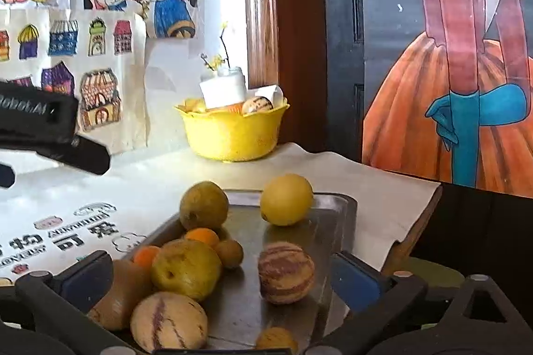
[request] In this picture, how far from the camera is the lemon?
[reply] About 0.361 m.
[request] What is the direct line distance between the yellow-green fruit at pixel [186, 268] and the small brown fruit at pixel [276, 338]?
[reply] About 0.084 m.
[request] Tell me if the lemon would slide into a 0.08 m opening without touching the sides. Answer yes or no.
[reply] Yes.
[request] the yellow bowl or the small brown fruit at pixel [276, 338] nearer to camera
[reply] The small brown fruit.
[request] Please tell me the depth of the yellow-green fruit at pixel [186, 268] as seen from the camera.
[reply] About 0.245 m.
